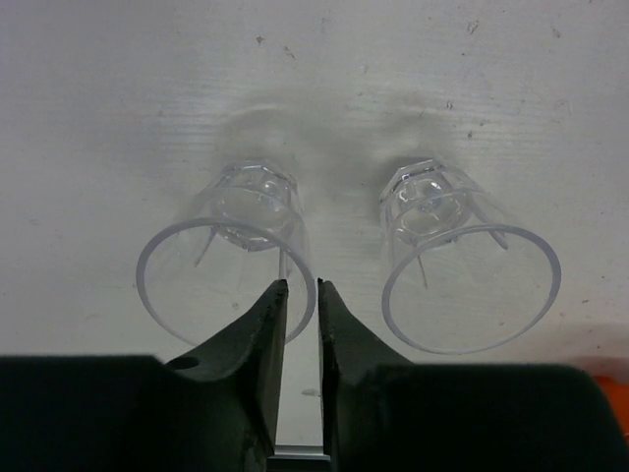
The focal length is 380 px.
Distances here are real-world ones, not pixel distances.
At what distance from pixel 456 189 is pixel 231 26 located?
0.125 meters

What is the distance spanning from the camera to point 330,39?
0.154 m

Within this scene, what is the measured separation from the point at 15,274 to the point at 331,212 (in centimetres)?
19.3

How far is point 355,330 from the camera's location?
0.093 meters

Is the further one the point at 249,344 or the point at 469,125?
the point at 469,125

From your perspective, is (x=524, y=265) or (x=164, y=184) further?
(x=524, y=265)

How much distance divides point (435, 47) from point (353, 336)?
0.419 ft

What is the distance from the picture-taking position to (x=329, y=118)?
0.567 feet

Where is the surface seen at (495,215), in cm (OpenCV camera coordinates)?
(9.1, -1.2, 19.7)

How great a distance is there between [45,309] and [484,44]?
287 millimetres

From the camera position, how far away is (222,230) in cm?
20.6

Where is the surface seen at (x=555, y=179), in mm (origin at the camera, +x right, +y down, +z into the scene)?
(118, -30, 191)

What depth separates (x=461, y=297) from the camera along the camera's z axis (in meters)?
0.238

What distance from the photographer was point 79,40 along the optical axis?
15.4cm

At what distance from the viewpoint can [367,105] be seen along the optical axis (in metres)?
0.169

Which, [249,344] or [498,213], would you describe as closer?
[249,344]

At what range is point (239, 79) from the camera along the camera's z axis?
16.3 cm

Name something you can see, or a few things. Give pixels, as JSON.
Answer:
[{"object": "held glass", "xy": [224, 265]}, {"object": "free glass", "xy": [462, 276]}]
